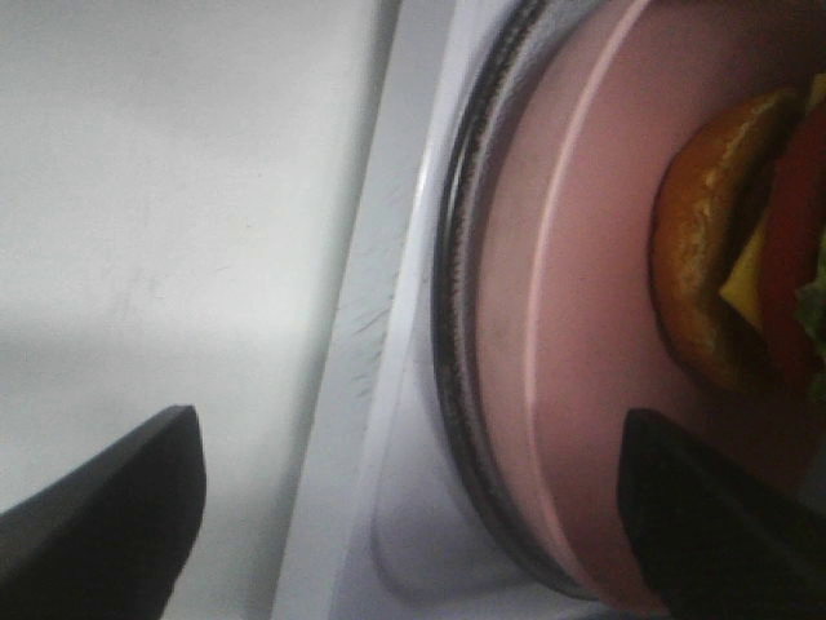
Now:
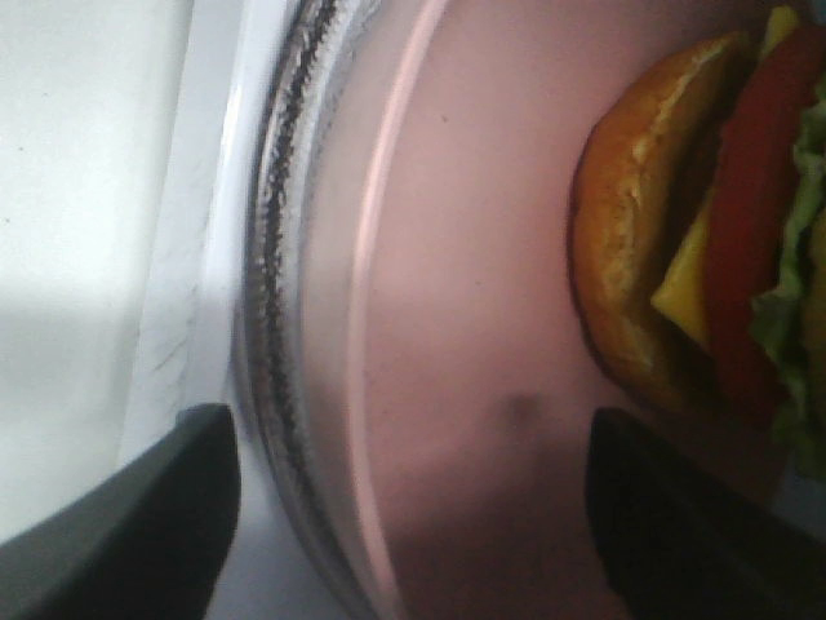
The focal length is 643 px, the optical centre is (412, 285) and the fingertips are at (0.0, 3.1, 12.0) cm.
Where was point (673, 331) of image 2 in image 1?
[732, 318]
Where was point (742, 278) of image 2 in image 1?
[789, 275]
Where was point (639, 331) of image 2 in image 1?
[706, 319]
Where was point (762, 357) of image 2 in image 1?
[802, 335]
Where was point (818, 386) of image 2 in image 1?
out of view
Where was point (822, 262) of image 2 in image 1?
out of view
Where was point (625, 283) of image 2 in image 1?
[696, 281]
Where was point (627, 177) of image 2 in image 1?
[701, 200]
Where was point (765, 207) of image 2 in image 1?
[808, 221]
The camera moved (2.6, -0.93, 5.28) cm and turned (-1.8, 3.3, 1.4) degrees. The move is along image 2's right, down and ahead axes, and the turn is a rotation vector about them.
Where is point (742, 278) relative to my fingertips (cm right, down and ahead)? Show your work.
In image 1: (789, 275)
Lens distortion: small
Corrected for the turn = (789, 275) rotated by (1.8, -3.3, -1.4) degrees = (741, 247)
Disparity in y = 247 - 278 = -31 px
Pixels from centre = 247 - 285 = -38 px
Depth = (focal length * move down - pixels from centre * move ahead) / disparity = (643 * (-0.93) - (-38) * 5.28) / (-31) = (-597.99 - (-200.64)) / (-31) = -397.35 / (-31) = 12.8 cm
Right of the camera = (x - centre x) * depth / focal length = (742 - 412) * 12.8 / 643 = 6.6 cm
Down from the camera = (y - centre y) * depth / focal length = (278 - 285) * 12.8 / 643 = -0.1 cm
Offset = (right, down, depth) - fingertips = (6.6, -0.1, 12.8) - (0.0, 3.1, 12.0) = (6.6, -3.2, 0.8) cm
Between the fingers? no
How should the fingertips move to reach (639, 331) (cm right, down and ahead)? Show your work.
In image 1: (706, 319)
Lens distortion: small
Corrected for the turn = (706, 319) rotated by (1.8, -3.3, -1.4) degrees = (663, 292)
Disparity in y = 292 - 331 = -39 px
Pixels from centre = 292 - 285 = 7 px
Depth = (focal length * move down - pixels from centre * move ahead) / disparity = (643 * (-0.93) - 7 * 5.28) / (-39) = (-597.99 - 36.96) / (-39) = -634.95 / (-39) = 16.3 cm
Right of the camera = (x - centre x) * depth / focal length = (639 - 412) * 16.3 / 643 = 5.8 cm
Down from the camera = (y - centre y) * depth / focal length = (331 - 285) * 16.3 / 643 = 1.2 cm
Offset = (right, down, depth) - fingertips = (5.8, 1.2, 16.3) - (0.0, 3.1, 12.0) = (5.8, -1.9, 4.3) cm
Between the fingers? no
